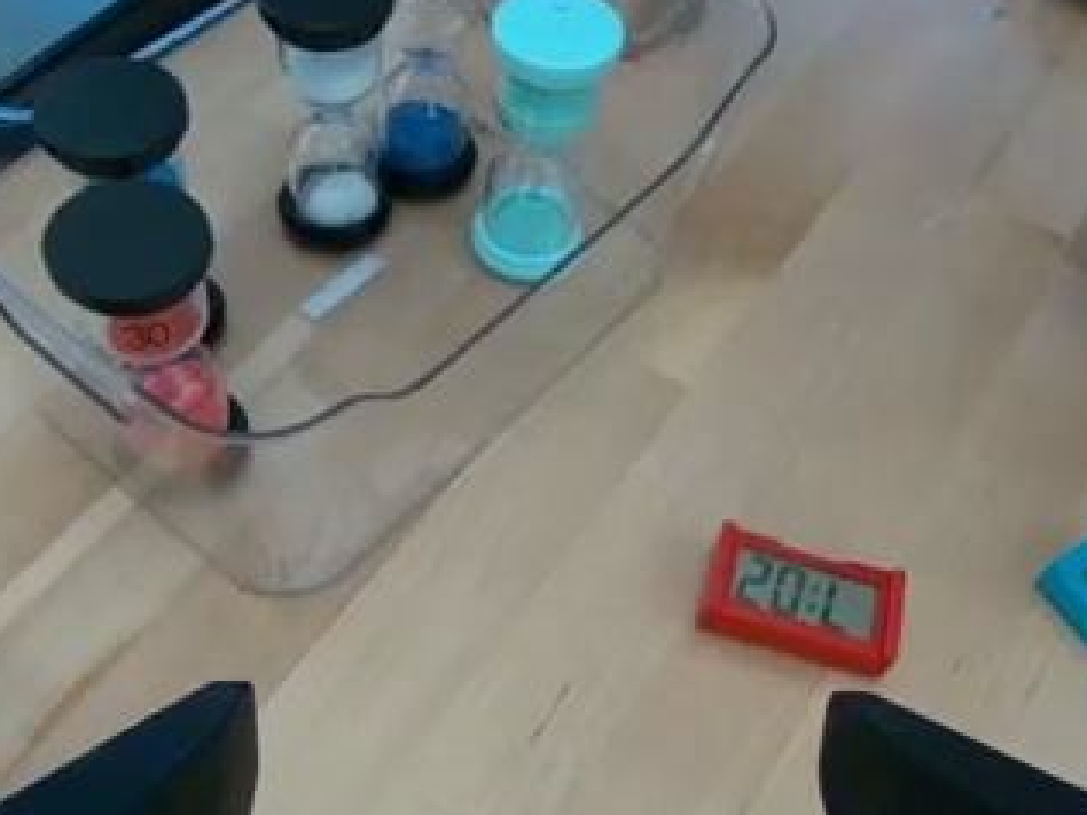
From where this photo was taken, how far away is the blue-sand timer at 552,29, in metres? 0.366 metres.
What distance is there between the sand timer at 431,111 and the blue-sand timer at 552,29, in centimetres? 9.1 centimetres.
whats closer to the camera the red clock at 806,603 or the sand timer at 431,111 The red clock.
